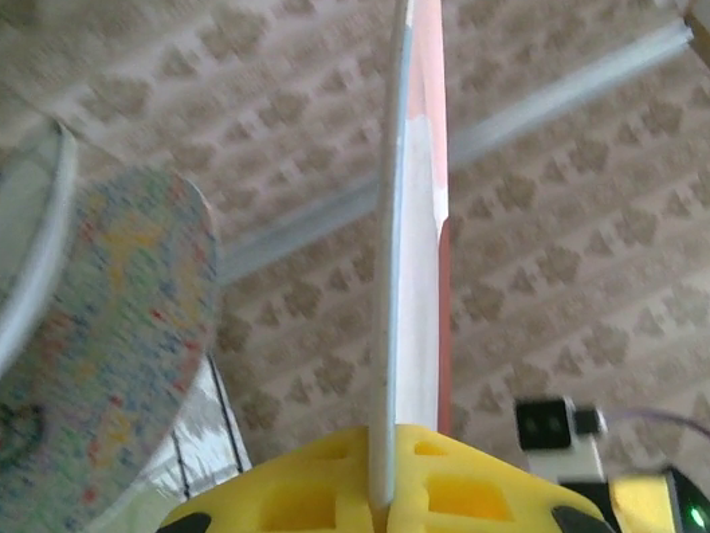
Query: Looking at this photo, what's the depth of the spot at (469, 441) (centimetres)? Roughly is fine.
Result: approx. 79 centimetres
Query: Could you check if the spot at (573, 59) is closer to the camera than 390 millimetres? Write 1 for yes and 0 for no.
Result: 0
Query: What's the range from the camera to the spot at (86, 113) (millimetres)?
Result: approx. 523 millimetres
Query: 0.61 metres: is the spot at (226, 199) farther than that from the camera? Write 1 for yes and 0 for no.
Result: 1
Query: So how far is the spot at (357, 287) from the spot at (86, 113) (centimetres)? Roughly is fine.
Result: approx. 49 centimetres
